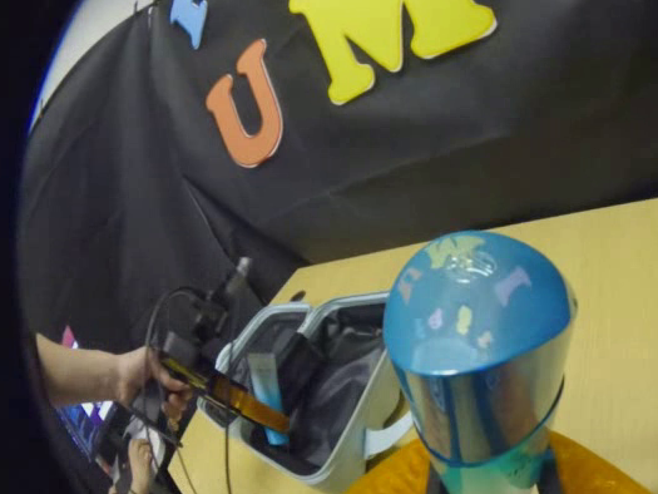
Along the viewing direction, how far away is the spot at pixel [469, 355]? [centimeters] Roughly is fine. Just the number.
Answer: 6
does the spot at pixel [473, 177] exceed 40 centimeters in distance from the camera
Write 1 for yes and 0 for no.
Answer: 1
Of the spot at pixel [544, 270] and the spot at pixel [589, 312], is the latter farther from the camera? Write 1 for yes and 0 for no.
Answer: 1
What distance separates the spot at pixel [534, 355] from the camera? [centimeters] Roughly is fine. Just the number.
Answer: 6
From this vantage point, how far off is the spot at pixel [468, 270]? [centimeters] Roughly is fine. Just the number.
Answer: 7
Estimate depth: the spot at pixel [208, 100]. [centimeters] Roughly is fine. Just the number.
Answer: 86
